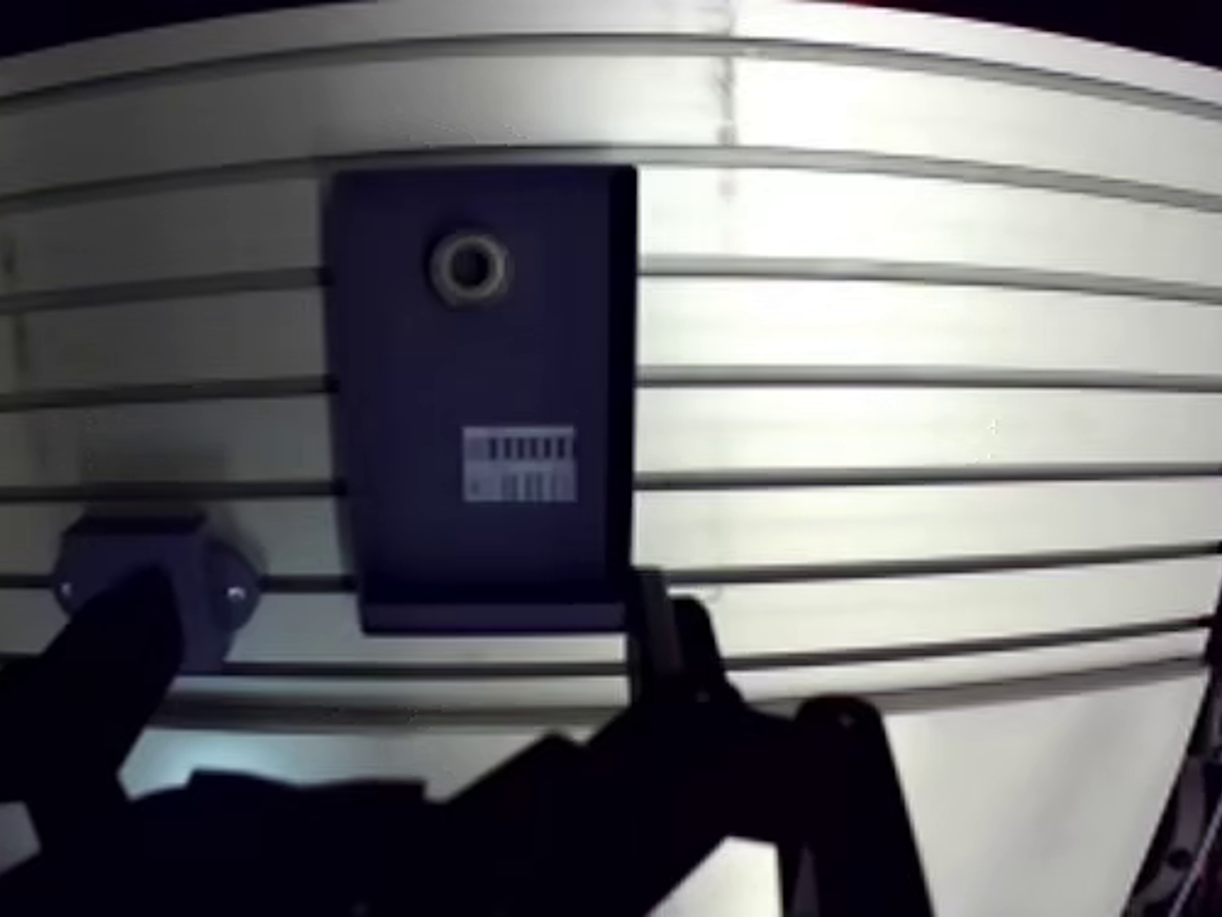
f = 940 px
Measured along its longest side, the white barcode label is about 2.0 inches.
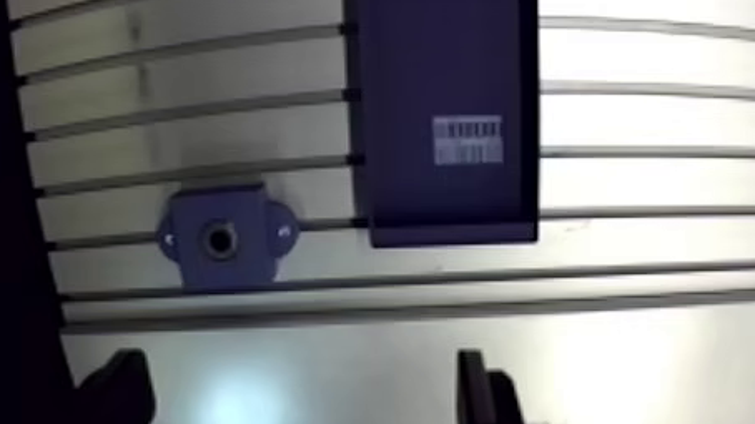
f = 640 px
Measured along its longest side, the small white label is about 2.0 inches.
